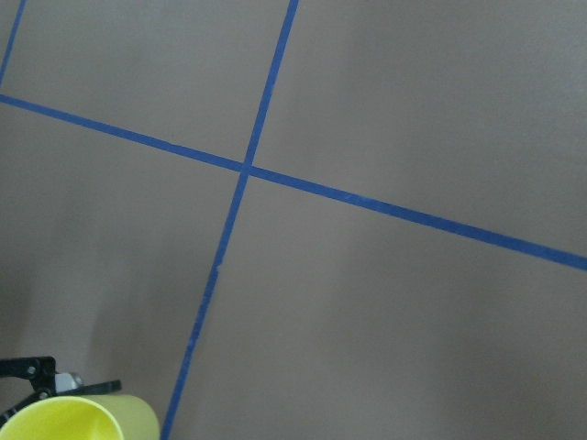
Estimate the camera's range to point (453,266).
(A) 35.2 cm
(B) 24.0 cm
(A)
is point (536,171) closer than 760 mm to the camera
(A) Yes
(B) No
(A)
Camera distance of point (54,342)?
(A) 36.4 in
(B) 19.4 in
(B)
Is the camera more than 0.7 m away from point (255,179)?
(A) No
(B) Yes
(A)
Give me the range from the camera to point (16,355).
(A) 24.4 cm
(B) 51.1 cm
(B)
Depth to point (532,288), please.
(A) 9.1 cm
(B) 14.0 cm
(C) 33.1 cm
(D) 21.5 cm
(C)
